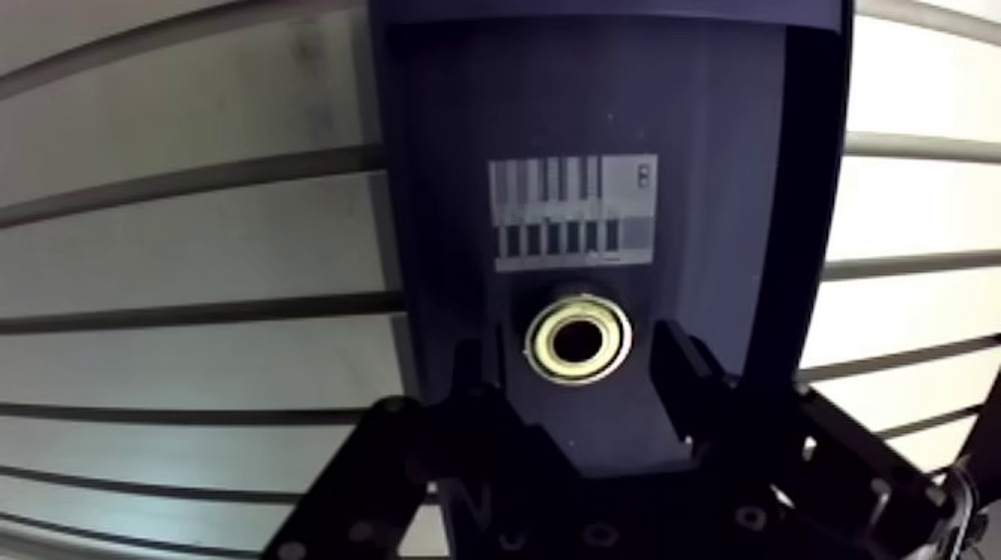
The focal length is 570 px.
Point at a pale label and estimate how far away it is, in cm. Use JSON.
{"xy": [574, 210], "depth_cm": 16.8}
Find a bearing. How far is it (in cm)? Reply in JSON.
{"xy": [578, 335], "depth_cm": 18.0}
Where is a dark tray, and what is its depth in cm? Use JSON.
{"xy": [717, 179], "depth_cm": 16.3}
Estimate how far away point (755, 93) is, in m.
0.150
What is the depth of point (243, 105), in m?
0.156
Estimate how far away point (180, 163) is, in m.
0.164
